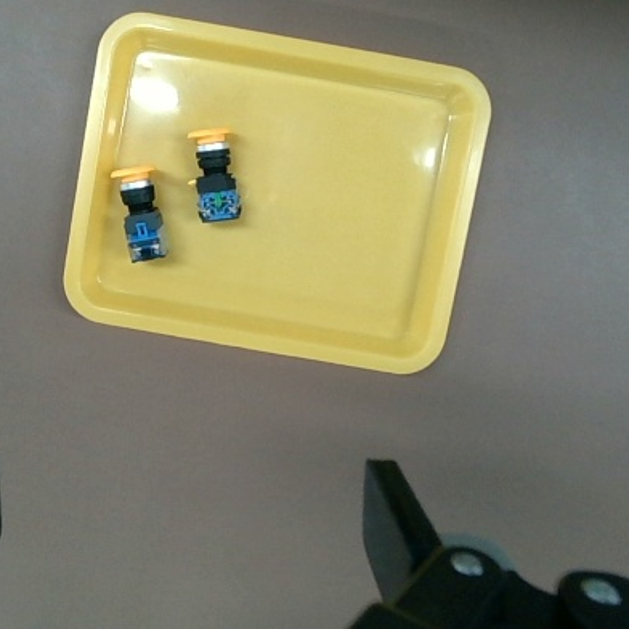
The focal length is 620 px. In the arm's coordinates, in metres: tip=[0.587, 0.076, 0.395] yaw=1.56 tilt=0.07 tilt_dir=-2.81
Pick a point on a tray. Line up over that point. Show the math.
Tray: at (355, 260)
Where the gripper would land: (222, 289)
Error right in the image ≈ 0.120 m
Error up in the image ≈ 0.024 m
Image right, in the arm's axes = (cos(yaw), sin(yaw)) = (cos(1.56), sin(1.56)) = (0.011, 1.000)
Image up, in the arm's axes = (-sin(yaw), cos(yaw)) = (-1.000, 0.011)
Move = error right × image right + error up × image up = 0.120 × (0.011, 1.000) + 0.024 × (-1.000, 0.011) = (-0.023, 0.120) m
Goal = tip + move = (0.587, 0.076) + (-0.023, 0.120) = (0.564, 0.196) m
Distance to move = √((-0.023)² + 0.120²) = 0.122 m
Already lined up (within 0.02 m)? 0.122 ≥ 0.02, so no
